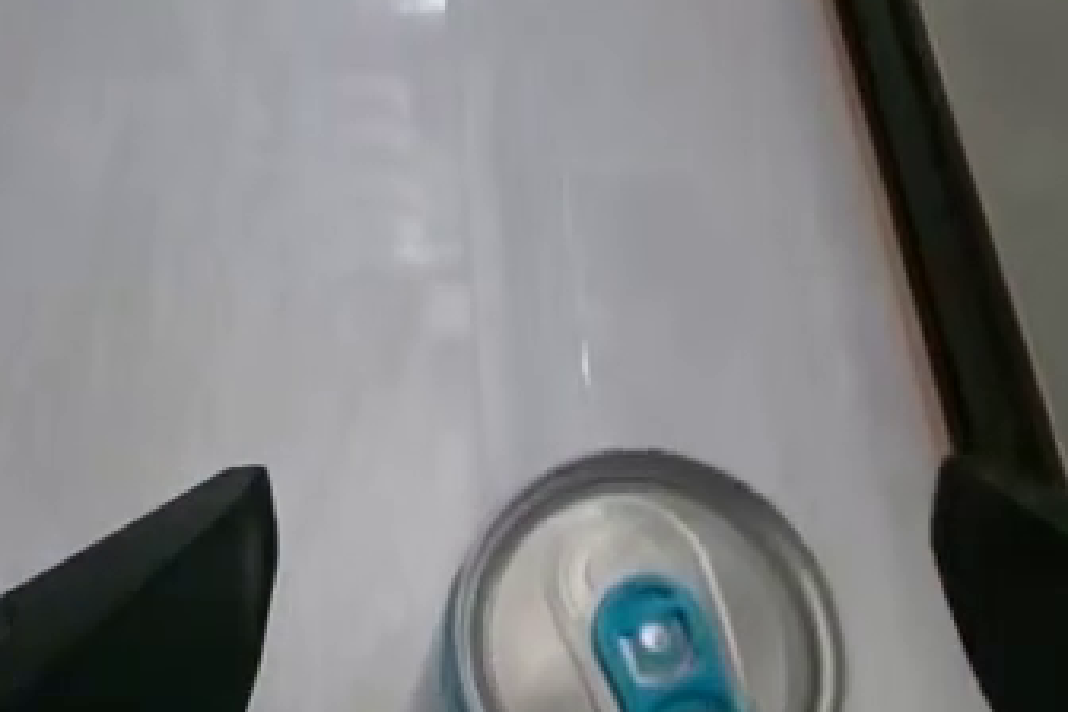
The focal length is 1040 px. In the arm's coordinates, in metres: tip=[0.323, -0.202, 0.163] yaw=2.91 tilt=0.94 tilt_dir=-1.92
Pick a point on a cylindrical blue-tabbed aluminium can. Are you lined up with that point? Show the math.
Cylindrical blue-tabbed aluminium can: pixel (627, 707)
Going straight down, the gripper lands at: (530, 619)
Error right in the picture ≈ 0.012 m
Error up in the picture ≈ -0.012 m
Picture right, in the arm's axes = (cos(yaw), sin(yaw)) = (cos(2.91), sin(2.91)) = (-0.973, 0.230)
Picture up, in the arm's axes = (-sin(yaw), cos(yaw)) = (-0.230, -0.973)
Move = error right × picture right + error up × picture up = 0.012 × (-0.973, 0.230) + (-0.012) × (-0.230, -0.973) = (-0.009, 0.014) m
Goal = tip + move = (0.323, -0.202) + (-0.009, 0.014) = (0.314, -0.188) m
Length of the move = √((-0.009)² + 0.014²) = 0.017 m
Lined up (within 0.02 m)? 0.017 < 0.02, so yes
